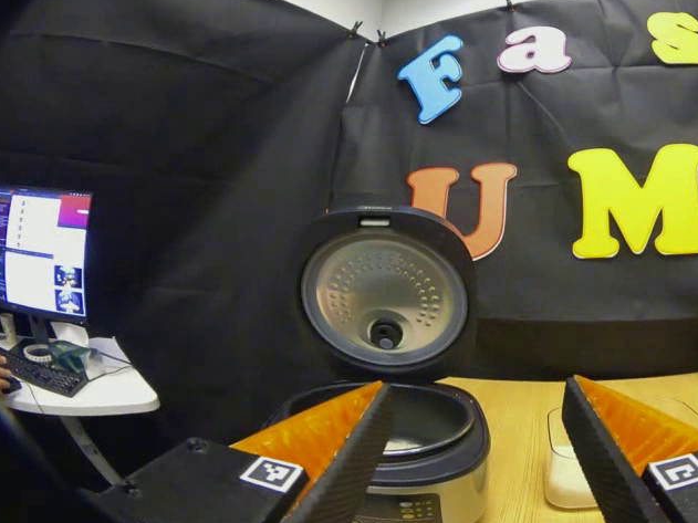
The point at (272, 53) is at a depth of 0.934 m.
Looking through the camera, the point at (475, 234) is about 0.815 m away.
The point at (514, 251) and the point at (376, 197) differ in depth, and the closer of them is the point at (514, 251).
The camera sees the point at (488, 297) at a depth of 0.780 m.
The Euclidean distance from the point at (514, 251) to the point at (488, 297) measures 0.143 m.
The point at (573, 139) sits 0.635 m from the camera.
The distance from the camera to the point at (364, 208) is 0.335 m.
